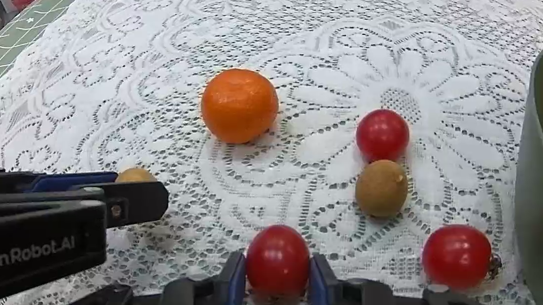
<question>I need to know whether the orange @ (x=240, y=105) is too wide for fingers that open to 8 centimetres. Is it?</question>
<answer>no</answer>
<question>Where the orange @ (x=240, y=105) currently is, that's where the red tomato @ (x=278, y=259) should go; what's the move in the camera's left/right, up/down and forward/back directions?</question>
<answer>left: 2.1 centimetres, up: 7.1 centimetres, forward: 6.8 centimetres</answer>
